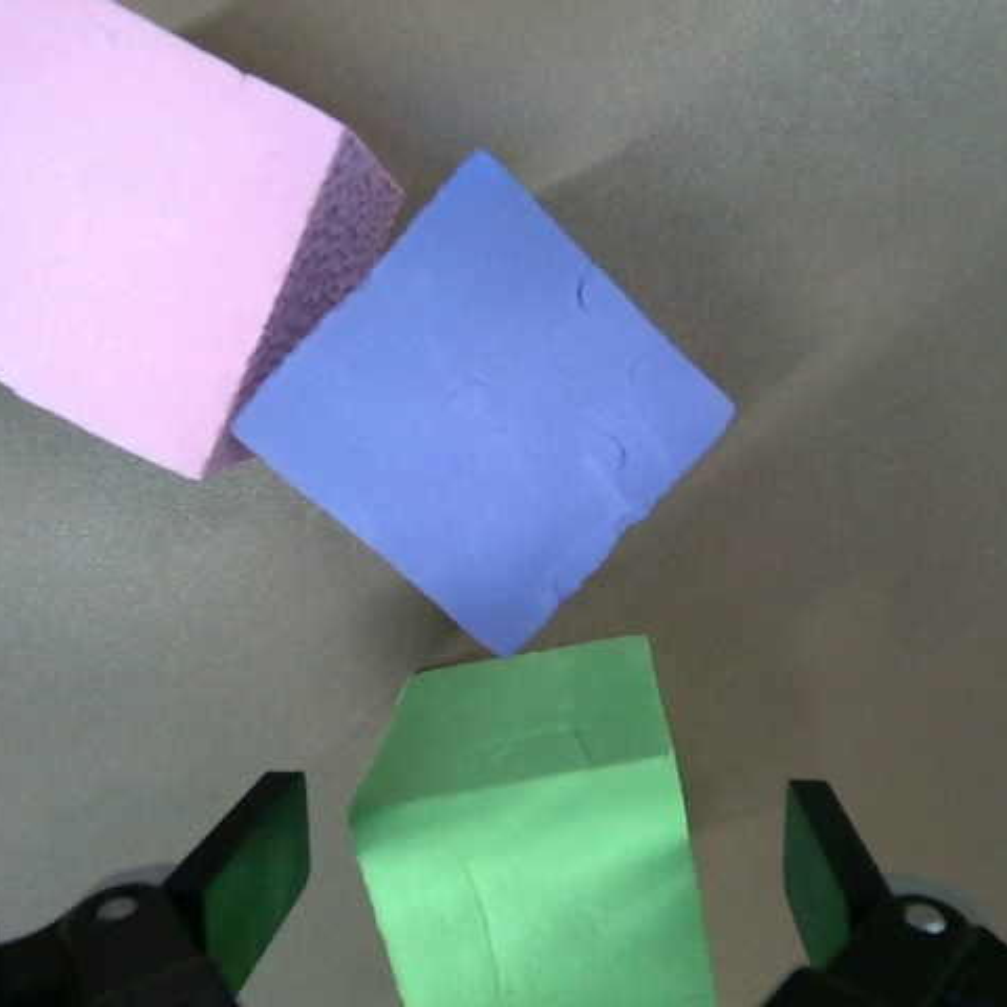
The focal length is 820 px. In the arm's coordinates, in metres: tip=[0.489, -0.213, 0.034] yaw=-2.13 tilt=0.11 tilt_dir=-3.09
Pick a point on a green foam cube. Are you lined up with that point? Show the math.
Green foam cube: pixel (533, 829)
Where the gripper would land: (547, 820)
Error right in the image ≈ -0.002 m
Error up in the image ≈ 0.012 m
Image right, in the arm's axes = (cos(yaw), sin(yaw)) = (cos(-2.13), sin(-2.13)) = (-0.531, -0.848)
Image up, in the arm's axes = (-sin(yaw), cos(yaw)) = (0.848, -0.531)
Move = error right × image right + error up × image up = -0.002 × (-0.531, -0.848) + 0.012 × (0.848, -0.531) = (0.011, -0.005) m
Goal = tip + move = (0.489, -0.213) + (0.011, -0.005) = (0.500, -0.218) m
Length of the move = √(0.011² + (-0.005)²) = 0.012 m
Lined up (within 0.02 m)? 0.012 < 0.02, so yes
